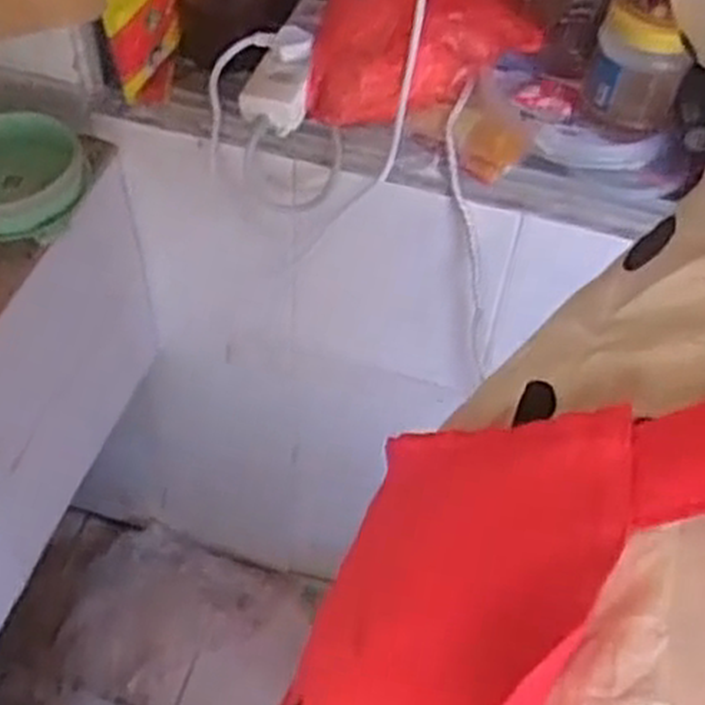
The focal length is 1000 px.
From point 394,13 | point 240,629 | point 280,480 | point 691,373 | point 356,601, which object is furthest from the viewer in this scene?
point 240,629

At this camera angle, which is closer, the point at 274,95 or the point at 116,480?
the point at 274,95

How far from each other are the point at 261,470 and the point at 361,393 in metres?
0.269

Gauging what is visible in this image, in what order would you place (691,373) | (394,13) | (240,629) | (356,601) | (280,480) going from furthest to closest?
(240,629) → (280,480) → (394,13) → (356,601) → (691,373)

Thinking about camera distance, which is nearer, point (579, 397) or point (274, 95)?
point (579, 397)

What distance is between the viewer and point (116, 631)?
147.4 cm

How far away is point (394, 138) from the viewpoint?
32.94 inches

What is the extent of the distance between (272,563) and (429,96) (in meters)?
0.857

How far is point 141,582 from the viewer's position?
4.941ft

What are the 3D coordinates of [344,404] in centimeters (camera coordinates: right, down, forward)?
(-1.0, 5.8, 113.5)

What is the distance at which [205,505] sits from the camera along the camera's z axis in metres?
1.449

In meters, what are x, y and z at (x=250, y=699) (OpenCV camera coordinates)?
(-0.146, 0.485, 1.432)

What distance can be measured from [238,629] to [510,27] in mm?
984

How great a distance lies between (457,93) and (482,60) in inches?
1.38

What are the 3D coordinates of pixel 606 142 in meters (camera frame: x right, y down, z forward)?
(0.207, -0.172, 0.819)

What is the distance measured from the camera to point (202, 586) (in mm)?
1507

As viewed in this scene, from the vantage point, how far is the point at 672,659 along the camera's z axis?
22.1 centimetres

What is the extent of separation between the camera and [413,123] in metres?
0.876

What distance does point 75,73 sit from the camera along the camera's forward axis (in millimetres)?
863

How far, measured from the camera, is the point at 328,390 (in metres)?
1.126

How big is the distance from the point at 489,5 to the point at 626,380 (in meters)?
0.656

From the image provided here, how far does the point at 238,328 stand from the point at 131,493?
20.08 inches

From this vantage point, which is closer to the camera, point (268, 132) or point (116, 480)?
point (268, 132)
